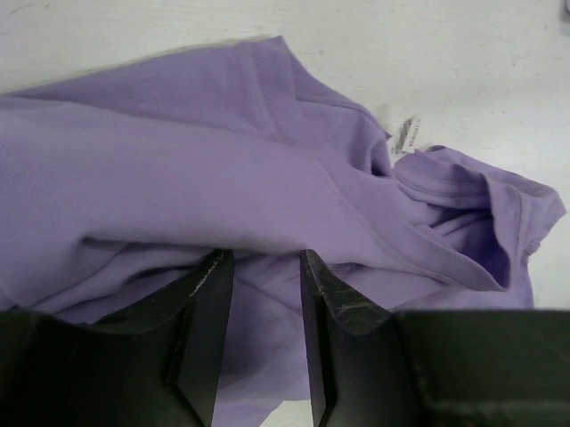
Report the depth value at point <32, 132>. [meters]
0.12
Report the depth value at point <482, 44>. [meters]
0.27
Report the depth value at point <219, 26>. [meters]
0.19
